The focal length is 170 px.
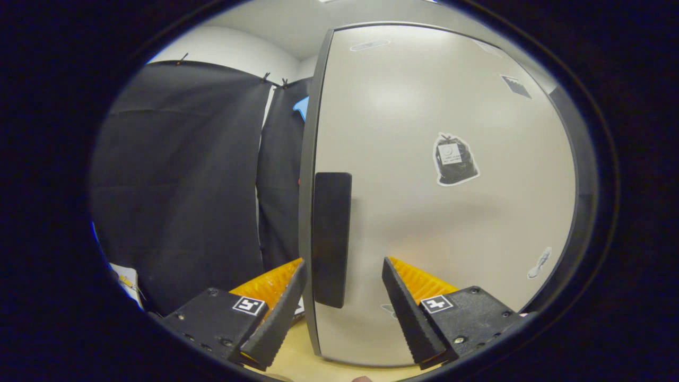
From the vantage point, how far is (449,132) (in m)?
0.127

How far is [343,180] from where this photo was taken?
0.449ft

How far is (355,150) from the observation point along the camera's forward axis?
0.165 m

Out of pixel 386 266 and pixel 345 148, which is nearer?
pixel 386 266

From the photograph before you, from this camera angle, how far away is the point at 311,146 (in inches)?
7.23

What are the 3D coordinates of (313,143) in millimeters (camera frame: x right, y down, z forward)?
(-31, -66, 183)

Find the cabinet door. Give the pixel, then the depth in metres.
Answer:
[451, 223], 0.129 metres

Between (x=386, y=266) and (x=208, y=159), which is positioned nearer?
(x=386, y=266)

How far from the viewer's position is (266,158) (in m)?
0.489

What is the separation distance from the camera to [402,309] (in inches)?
3.01

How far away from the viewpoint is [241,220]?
456 mm

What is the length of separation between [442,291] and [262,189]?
0.511m

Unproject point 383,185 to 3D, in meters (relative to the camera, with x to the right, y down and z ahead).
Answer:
(0.040, -0.010, 0.154)

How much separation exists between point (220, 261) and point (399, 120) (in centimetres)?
58.8

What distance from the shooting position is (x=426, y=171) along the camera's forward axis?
0.138 meters

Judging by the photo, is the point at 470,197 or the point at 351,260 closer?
the point at 470,197

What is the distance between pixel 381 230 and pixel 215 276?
0.556 meters

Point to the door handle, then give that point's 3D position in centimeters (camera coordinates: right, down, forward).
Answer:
[331, 239], at (-0.8, 4.3, 14.4)

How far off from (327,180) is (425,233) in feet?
0.339
